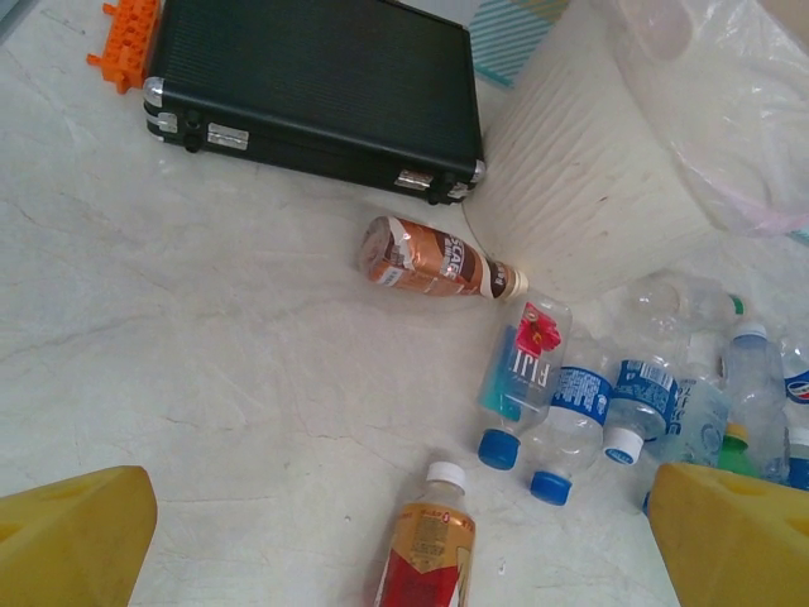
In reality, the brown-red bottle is 54 mm wide.
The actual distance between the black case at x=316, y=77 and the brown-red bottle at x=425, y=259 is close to 189 mm.
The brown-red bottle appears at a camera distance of 415 mm.
